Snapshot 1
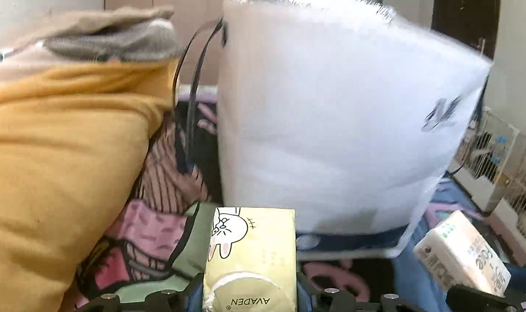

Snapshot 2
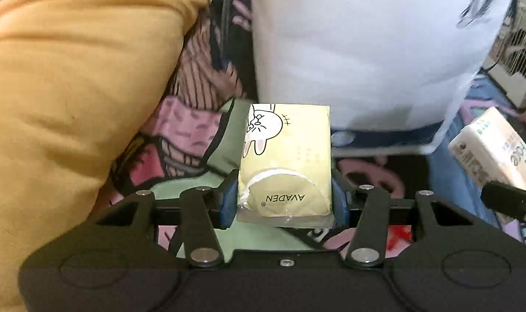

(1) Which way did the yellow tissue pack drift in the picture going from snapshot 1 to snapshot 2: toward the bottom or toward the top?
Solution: toward the top
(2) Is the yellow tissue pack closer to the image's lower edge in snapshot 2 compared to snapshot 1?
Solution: no
